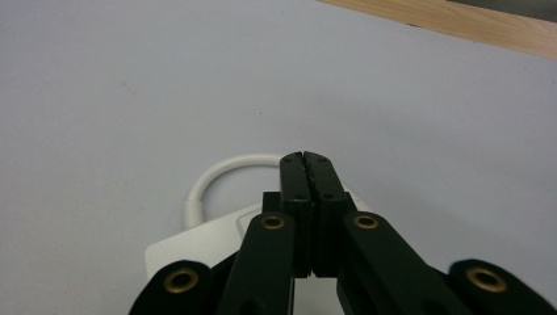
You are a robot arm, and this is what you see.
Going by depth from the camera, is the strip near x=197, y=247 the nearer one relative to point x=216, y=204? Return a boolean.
True

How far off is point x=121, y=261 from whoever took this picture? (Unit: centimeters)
14.4 centimeters.

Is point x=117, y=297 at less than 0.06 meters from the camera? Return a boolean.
False

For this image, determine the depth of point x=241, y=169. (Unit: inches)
6.8 inches.

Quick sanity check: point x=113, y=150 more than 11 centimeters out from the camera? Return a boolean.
True

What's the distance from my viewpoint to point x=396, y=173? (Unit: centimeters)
16.6 centimeters.

